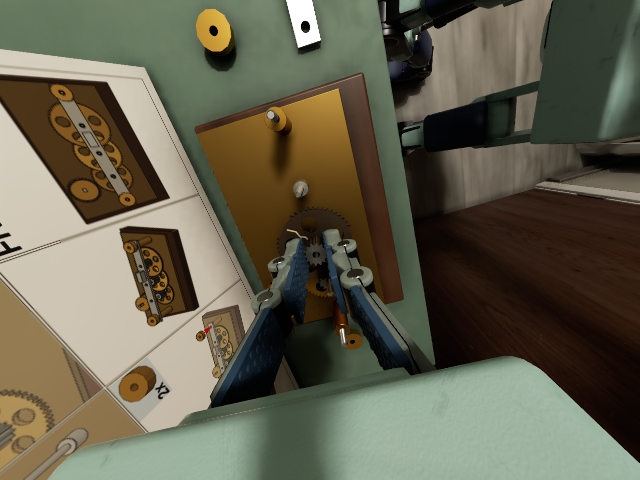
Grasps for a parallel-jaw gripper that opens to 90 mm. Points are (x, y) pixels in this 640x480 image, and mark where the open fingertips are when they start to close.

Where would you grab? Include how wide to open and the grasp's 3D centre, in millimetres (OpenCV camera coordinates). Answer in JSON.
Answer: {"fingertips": [[200, 61], [239, 13]], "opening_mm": 48, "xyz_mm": [-83, -167, 188]}

